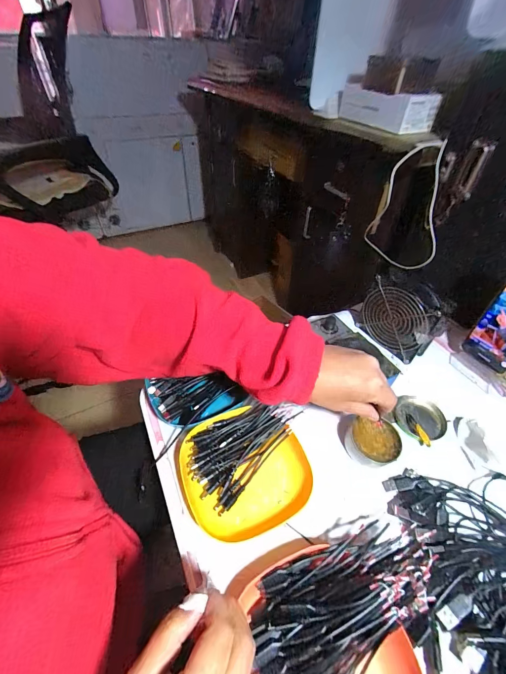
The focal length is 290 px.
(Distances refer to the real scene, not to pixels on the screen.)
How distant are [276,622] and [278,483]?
0.395 ft

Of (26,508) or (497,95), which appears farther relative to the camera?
(497,95)

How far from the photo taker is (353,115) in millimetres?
603

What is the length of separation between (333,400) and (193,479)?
0.187 m

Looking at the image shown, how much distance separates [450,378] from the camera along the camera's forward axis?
50.1 cm

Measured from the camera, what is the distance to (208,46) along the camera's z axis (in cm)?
165.6

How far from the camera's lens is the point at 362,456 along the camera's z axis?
14.89 inches

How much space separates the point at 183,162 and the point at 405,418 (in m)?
1.564

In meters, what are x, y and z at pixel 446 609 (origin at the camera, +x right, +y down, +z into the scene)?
(0.174, 0.245, 0.264)

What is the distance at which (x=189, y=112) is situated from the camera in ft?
4.392

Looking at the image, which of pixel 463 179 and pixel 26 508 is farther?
pixel 463 179

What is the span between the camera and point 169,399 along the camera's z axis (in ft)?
1.321

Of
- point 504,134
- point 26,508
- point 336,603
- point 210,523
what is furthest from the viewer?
point 504,134

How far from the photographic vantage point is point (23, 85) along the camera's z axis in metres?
1.305

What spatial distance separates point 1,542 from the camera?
180 millimetres

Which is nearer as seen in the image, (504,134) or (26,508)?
(26,508)

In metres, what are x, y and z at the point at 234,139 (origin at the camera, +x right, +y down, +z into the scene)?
(-0.066, -0.727, 1.079)

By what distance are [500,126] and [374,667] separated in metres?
0.665

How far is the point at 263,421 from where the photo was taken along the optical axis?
373 millimetres

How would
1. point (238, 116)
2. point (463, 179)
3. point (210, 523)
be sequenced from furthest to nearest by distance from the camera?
point (238, 116) → point (463, 179) → point (210, 523)

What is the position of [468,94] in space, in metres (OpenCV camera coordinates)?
(0.354, -0.398, 0.481)

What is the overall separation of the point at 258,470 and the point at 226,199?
4.259 ft

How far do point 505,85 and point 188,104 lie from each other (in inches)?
51.10
